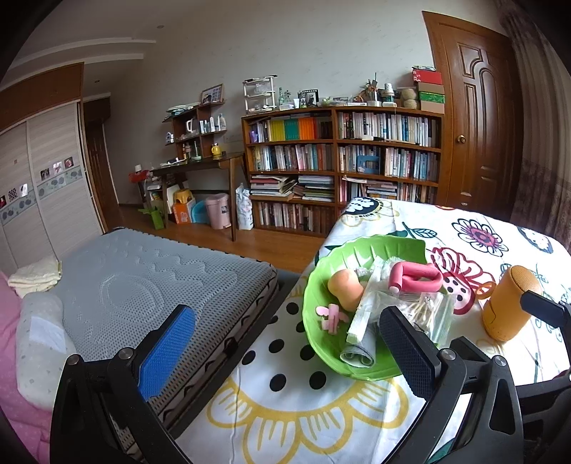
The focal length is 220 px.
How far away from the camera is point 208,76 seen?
1.75 metres

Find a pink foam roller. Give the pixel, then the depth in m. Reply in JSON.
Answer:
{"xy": [416, 277], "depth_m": 0.223}

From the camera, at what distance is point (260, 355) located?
213 millimetres

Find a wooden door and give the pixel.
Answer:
(471, 118)

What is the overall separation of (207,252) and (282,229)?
1082 mm

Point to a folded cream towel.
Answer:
[36,275]

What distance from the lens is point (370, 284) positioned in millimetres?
238

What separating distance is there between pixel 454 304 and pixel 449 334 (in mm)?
47

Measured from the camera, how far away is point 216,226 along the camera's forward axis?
7.135ft

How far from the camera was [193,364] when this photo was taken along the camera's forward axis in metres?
0.50

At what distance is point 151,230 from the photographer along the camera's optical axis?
230.3 centimetres

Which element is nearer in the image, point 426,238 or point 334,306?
point 334,306

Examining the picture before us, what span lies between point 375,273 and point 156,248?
121.8cm

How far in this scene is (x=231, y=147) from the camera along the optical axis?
6.694 ft

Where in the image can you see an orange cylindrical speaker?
[507, 303]

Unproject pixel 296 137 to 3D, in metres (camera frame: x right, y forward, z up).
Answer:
(0.085, 1.631, 0.838)

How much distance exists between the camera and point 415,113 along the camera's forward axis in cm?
111.6

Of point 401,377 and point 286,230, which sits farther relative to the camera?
point 286,230

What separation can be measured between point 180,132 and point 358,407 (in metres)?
2.71

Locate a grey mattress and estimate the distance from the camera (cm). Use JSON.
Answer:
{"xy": [143, 286], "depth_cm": 80.7}

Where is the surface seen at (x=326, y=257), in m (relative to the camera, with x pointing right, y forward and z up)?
(0.052, 0.280, -0.020)

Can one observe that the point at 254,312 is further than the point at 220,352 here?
Yes

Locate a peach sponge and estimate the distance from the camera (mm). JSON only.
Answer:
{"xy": [344, 287], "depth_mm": 243}
